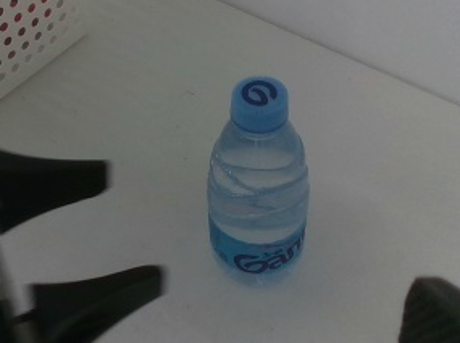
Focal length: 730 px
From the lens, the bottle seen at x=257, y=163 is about 43 cm away.
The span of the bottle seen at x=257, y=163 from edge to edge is 6 cm.
